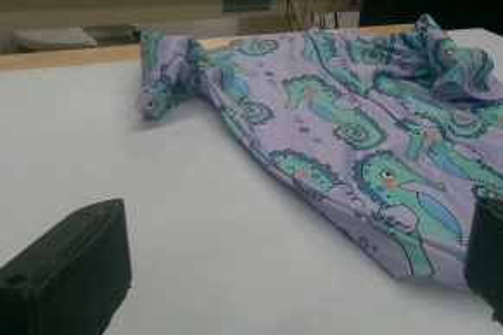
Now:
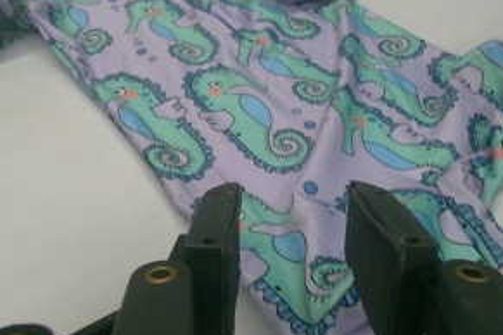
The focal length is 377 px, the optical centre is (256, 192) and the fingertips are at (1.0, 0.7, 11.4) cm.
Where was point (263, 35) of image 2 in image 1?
[430, 129]
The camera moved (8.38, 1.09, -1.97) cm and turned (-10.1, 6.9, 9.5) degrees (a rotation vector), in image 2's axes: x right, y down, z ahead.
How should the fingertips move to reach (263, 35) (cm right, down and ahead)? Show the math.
In image 1: (430, 129)
Lens distortion: small
With the camera's turn undone = (430, 129) rotated by (10.1, -6.9, -9.5) degrees = (367, 38)
Disparity in x = 367 - 263 = 104 px
Pixels from centre = 367 - 256 = 111 px
Depth = (focal length * move right - pixels from centre * move ahead) / disparity = (377 * 8.38 - 111 * (-1.97)) / 104 = (3159.26 - (-218.67)) / 104 = 3377.93 / 104 = 32.5 cm
Right of the camera = (x - centre x) * depth / focal length = (263 - 256) * 32.5 / 377 = 0.6 cm
Down from the camera = (y - centre y) * depth / focal length = (35 - 192) * 32.5 / 377 = -13.5 cm
From the fingertips = (right, down, depth) - fingertips = (0.6, -13.5, 32.5) - (1.0, 0.7, 11.4) = (-0.4, -14.2, 21.1) cm
Between the fingers? no
